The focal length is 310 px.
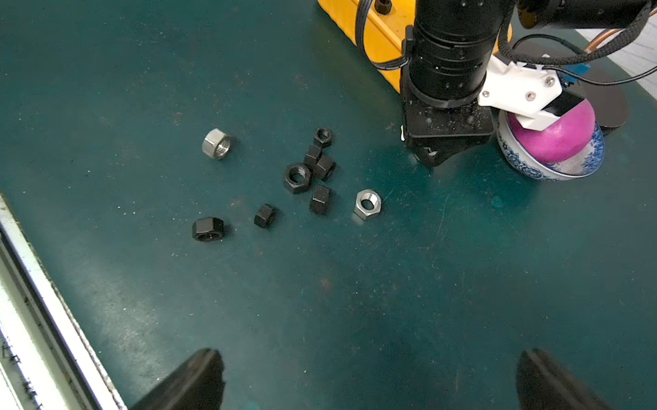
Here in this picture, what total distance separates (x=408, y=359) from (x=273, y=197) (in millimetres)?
177

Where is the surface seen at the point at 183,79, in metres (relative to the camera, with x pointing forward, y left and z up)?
(0.334, 0.147, 0.122)

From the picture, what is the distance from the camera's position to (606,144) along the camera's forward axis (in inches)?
14.87

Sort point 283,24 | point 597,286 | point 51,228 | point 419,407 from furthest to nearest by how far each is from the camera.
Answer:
point 283,24 > point 597,286 > point 51,228 > point 419,407

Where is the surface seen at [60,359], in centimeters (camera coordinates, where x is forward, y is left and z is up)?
(23.2, 17.7, -9.6)

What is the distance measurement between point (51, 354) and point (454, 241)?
32.3 cm

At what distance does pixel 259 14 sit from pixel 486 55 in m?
0.300

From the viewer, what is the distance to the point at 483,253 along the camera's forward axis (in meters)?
0.296

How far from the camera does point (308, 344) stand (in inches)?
9.80

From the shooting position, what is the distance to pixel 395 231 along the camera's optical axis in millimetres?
295

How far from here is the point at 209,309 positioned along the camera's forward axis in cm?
25.2

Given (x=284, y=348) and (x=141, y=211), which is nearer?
(x=284, y=348)

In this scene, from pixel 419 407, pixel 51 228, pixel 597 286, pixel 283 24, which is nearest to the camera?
pixel 419 407

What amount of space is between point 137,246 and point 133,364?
3.16 inches

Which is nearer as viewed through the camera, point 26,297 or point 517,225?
point 26,297

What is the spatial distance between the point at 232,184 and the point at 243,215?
31 millimetres

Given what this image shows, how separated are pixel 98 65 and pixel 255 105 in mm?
152

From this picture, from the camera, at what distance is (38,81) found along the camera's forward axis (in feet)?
1.025

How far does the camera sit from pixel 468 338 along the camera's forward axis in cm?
26.3

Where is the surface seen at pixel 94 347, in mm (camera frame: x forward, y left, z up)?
(236, 159, -91)

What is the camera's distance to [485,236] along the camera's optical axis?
304 millimetres

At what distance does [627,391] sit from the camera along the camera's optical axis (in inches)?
10.17

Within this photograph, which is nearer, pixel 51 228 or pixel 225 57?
pixel 51 228
